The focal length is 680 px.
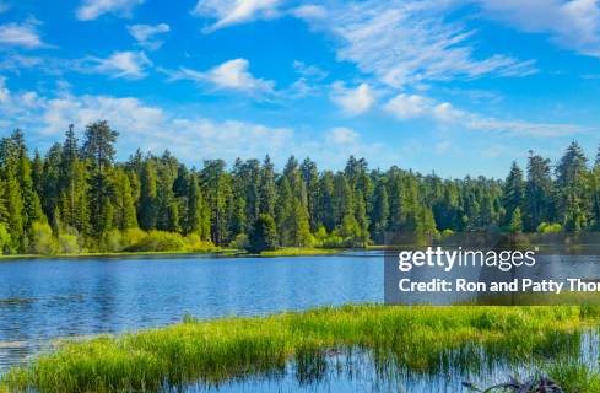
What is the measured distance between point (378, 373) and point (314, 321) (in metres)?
6.06

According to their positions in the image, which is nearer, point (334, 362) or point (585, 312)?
point (334, 362)

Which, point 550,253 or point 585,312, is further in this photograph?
point 550,253

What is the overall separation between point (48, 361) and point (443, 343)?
8999mm

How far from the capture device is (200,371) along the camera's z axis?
48.3 feet

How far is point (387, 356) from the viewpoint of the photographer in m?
15.6

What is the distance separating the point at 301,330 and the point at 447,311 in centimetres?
532

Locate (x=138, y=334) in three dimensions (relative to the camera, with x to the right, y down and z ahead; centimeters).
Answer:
(-450, 384, 1916)

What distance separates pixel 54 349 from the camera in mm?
19598

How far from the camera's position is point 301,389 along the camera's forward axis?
13.4 m

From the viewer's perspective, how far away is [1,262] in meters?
78.7

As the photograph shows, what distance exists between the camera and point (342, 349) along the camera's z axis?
57.3ft

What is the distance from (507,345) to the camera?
16.1 meters

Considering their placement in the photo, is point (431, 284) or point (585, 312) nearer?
point (585, 312)

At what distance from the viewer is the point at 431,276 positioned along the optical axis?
155 feet

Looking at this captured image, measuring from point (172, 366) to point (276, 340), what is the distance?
318 cm

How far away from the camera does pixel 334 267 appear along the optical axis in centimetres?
6936

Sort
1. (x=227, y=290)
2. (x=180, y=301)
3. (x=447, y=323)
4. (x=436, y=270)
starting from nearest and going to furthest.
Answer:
(x=447, y=323)
(x=180, y=301)
(x=227, y=290)
(x=436, y=270)

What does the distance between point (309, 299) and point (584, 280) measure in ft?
47.1

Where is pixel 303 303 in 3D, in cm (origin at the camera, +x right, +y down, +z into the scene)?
(19, 546, 3481)

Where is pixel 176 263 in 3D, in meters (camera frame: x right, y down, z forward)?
(-14.24, 7.69, 79.05)

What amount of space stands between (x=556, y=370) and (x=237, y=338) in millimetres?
8975

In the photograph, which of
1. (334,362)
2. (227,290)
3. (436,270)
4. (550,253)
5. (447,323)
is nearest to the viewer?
(334,362)
